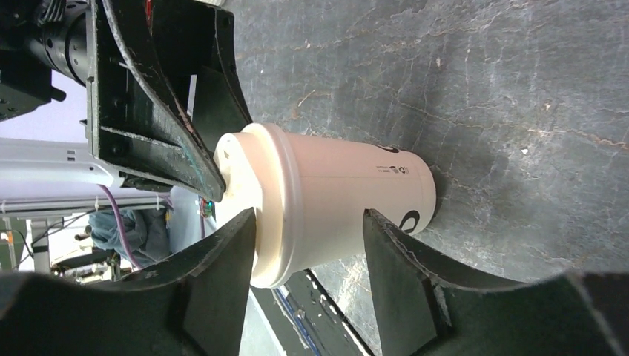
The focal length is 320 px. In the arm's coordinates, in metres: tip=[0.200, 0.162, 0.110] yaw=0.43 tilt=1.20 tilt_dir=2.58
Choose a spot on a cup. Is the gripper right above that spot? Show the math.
Cup: at (311, 179)
Going straight down, the gripper lands at: (309, 215)
Gap right in the image ~ 0.000 m
Gap up in the image ~ 0.017 m
Image right, in the arm's axes = (cos(yaw), sin(yaw)) = (cos(0.43), sin(0.43)) = (0.909, 0.417)
Image up, in the arm's axes = (-sin(yaw), cos(yaw)) = (-0.417, 0.909)
Move = gap right * image right + gap up * image up = 0.000 * (0.909, 0.417) + 0.017 * (-0.417, 0.909) = (-0.007, 0.015) m
New position = tip + move = (0.200, 0.162) + (-0.007, 0.015) = (0.193, 0.177) m
Length of the move = sqrt((-0.007)**2 + 0.015**2) = 0.017 m
Lined up (within 0.02 m)? 0.017 < 0.02, so yes
